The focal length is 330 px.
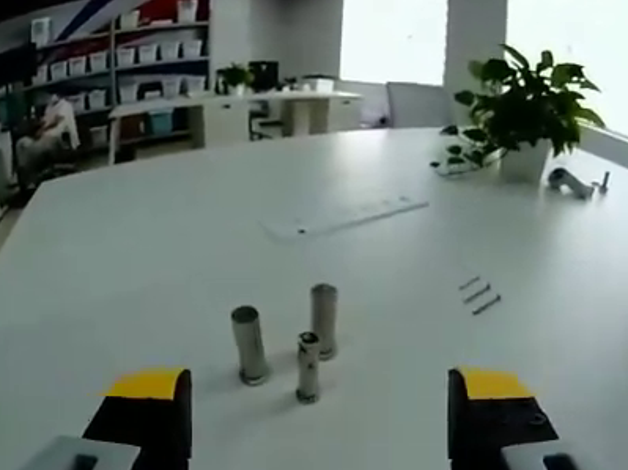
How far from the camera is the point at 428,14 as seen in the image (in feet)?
8.521

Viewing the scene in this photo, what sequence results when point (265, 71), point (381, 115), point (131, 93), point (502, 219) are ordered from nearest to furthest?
point (502, 219)
point (265, 71)
point (381, 115)
point (131, 93)

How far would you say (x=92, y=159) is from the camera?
3.539 m

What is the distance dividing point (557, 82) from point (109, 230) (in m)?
1.027

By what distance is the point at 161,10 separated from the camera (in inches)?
149.21

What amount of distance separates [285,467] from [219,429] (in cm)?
5.4

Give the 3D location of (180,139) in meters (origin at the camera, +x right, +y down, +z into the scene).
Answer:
(-1.903, -1.356, 4.329)

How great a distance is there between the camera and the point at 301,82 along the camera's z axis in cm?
351.7

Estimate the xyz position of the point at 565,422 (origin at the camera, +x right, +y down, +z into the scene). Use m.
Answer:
(0.203, 0.153, 0.179)

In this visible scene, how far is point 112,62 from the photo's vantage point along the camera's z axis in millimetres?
3525

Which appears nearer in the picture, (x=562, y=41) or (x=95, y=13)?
(x=562, y=41)

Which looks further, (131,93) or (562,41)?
(131,93)

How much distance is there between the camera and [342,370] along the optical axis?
0.253 metres

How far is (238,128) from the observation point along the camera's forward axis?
2.674 m

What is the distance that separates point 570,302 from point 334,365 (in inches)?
11.88

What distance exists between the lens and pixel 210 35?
4.041m

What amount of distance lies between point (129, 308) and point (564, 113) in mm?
956

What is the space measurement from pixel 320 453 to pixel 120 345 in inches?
7.84

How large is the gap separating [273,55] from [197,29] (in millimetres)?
1339

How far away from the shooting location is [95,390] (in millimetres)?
207

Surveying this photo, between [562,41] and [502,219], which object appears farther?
[562,41]

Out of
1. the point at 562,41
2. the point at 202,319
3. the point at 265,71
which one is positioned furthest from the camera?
the point at 265,71

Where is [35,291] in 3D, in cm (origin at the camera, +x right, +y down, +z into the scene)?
(-34.5, 7.3, 30.1)
